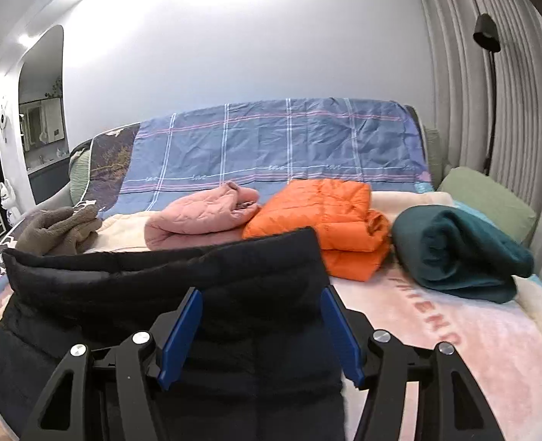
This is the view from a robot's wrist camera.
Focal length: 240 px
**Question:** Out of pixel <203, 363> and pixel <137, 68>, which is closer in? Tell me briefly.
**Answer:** Should be pixel <203, 363>.

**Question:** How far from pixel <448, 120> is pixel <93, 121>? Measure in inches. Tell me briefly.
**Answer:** 92.6 inches

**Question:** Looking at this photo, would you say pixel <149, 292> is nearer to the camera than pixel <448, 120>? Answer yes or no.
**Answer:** yes

